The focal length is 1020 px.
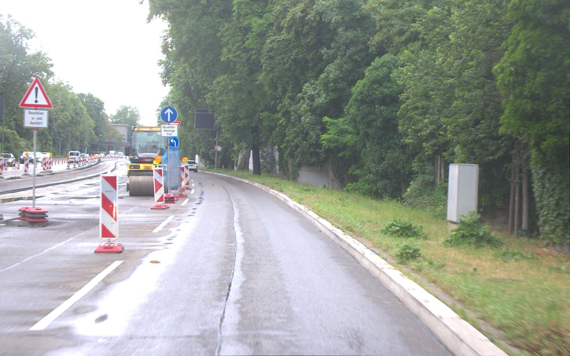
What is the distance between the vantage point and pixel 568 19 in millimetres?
14843

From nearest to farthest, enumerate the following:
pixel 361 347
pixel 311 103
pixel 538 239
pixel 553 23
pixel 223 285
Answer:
pixel 361 347, pixel 223 285, pixel 553 23, pixel 538 239, pixel 311 103

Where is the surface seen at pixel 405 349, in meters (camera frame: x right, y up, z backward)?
(1.01, -1.43, -8.38)

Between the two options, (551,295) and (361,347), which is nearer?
(361,347)

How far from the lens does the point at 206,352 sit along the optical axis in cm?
801

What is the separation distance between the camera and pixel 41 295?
1114 centimetres

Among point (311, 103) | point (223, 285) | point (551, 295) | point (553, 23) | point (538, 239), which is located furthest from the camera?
point (311, 103)

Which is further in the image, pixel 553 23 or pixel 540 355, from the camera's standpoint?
pixel 553 23

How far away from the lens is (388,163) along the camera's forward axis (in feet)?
116

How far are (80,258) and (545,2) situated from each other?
8.24m

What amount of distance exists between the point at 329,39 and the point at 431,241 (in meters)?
36.5

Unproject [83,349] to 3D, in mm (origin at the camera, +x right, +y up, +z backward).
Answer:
(-1583, -1384, -8068)

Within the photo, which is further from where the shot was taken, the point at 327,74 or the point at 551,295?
the point at 327,74

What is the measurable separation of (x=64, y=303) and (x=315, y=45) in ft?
133

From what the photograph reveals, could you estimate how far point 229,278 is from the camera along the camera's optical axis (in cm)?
1290

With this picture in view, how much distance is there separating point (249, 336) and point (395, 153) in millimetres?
25967

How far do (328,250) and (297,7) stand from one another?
36.6 meters

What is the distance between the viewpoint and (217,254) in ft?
52.6

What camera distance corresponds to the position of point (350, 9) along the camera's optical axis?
143 ft

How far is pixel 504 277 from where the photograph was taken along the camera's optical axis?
12080mm

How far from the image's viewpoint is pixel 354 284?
1276cm

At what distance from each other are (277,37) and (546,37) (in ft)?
147

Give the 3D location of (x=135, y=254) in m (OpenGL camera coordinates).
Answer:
(-2.37, -1.28, -16.34)
